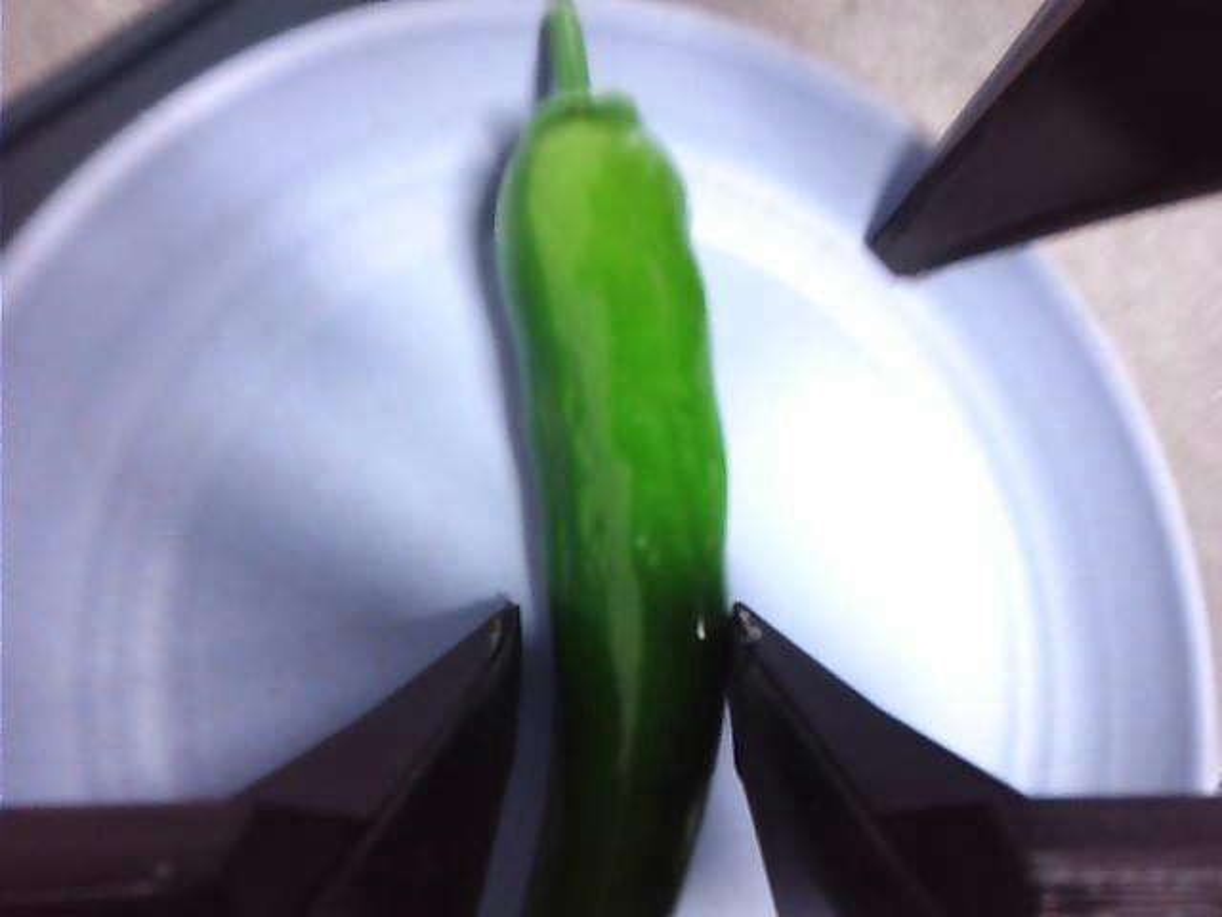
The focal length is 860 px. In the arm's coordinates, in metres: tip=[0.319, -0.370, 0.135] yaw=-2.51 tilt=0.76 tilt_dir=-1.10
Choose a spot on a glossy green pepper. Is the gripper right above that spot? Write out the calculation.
Glossy green pepper: at (600, 277)
Going straight down, the gripper lands at: (624, 634)
Error right in the picture ≈ -0.007 m
Error up in the picture ≈ 0.050 m
Picture right, in the arm's axes = (cos(yaw), sin(yaw)) = (cos(-2.51), sin(-2.51)) = (-0.807, -0.590)
Picture up, in the arm's axes = (-sin(yaw), cos(yaw)) = (0.590, -0.807)
Move = error right × picture right + error up × picture up = -0.007 × (-0.807, -0.590) + 0.050 × (0.590, -0.807) = (0.035, -0.036) m
New position = tip + move = (0.319, -0.370) + (0.035, -0.036) = (0.354, -0.406) m
Distance to move = √(0.035² + (-0.036)²) = 0.050 m
Lined up (within 0.02 m)? 0.050 ≥ 0.02, so no
